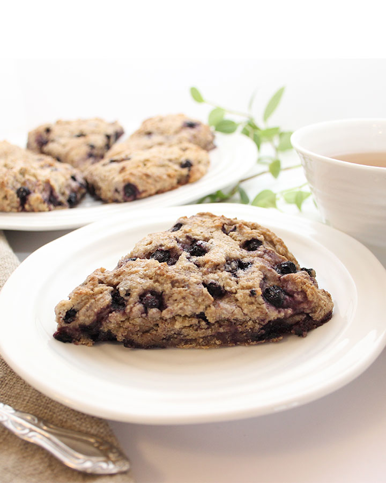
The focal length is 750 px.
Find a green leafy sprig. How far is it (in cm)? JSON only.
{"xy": [260, 140], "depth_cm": 51.5}
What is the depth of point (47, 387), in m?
0.30
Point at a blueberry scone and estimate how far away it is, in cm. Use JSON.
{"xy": [197, 290], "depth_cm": 32.1}
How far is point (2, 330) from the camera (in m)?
0.32
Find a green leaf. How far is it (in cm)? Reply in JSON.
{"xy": [273, 103], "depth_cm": 50.7}
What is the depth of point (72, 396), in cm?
29.5
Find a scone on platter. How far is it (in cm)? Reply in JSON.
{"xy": [146, 172], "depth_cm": 44.2}
